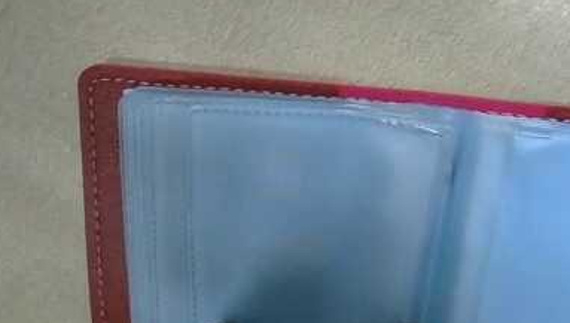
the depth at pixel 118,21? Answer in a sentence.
The z-distance from the camera to pixel 118,21 is 14.9 cm.
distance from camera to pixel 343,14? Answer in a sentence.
The distance from the camera to pixel 343,14 is 13.9 cm.
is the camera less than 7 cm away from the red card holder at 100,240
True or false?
False
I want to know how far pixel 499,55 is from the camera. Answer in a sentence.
Judging by eye, pixel 499,55 is 13.4 cm from the camera.
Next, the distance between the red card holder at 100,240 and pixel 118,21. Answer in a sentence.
The red card holder at 100,240 and pixel 118,21 are 5.3 cm apart.
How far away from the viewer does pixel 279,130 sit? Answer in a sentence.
The distance between the lens and pixel 279,130 is 14.1 cm.
